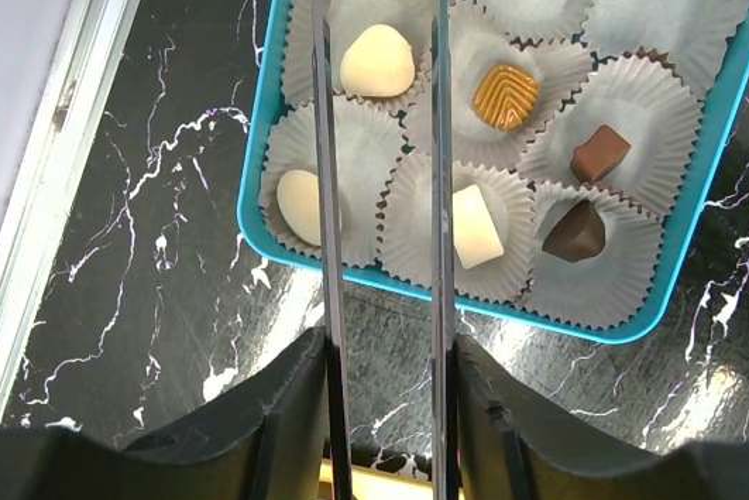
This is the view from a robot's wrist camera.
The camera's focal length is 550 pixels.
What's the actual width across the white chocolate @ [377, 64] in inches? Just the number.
1.2

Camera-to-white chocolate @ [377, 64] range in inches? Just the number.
9.6

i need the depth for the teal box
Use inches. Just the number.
8.6

